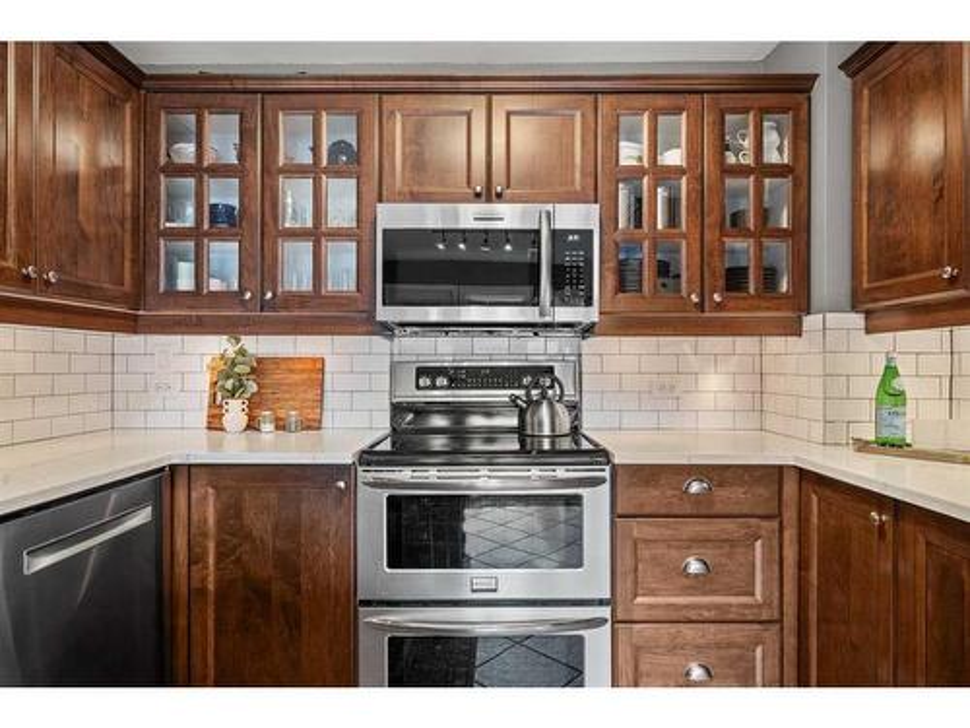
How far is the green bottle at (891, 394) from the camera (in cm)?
198.5
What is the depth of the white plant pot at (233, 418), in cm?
250.0
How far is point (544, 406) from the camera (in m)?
2.349
